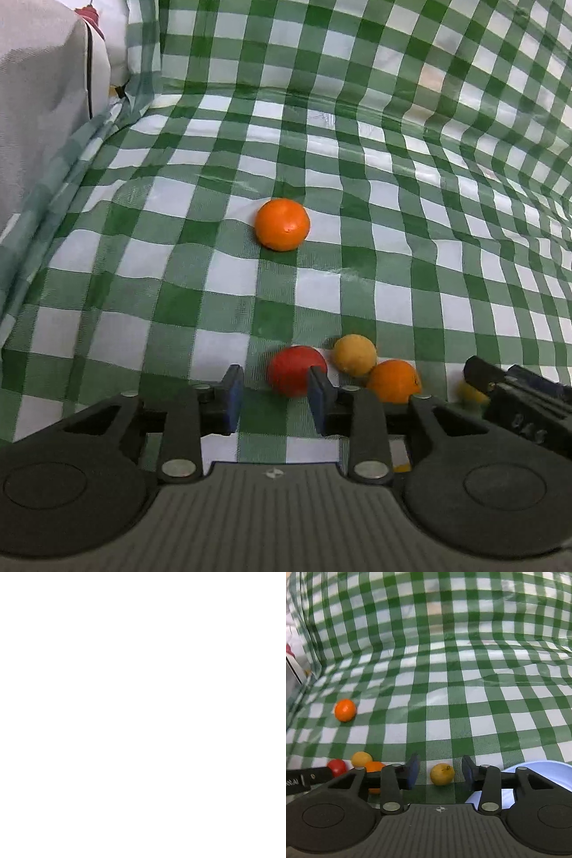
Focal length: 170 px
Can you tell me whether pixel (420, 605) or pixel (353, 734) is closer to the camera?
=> pixel (353, 734)
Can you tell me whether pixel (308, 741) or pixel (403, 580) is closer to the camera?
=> pixel (308, 741)
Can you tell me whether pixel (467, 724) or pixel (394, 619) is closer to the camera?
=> pixel (467, 724)
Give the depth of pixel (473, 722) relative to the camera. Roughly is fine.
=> 23 cm
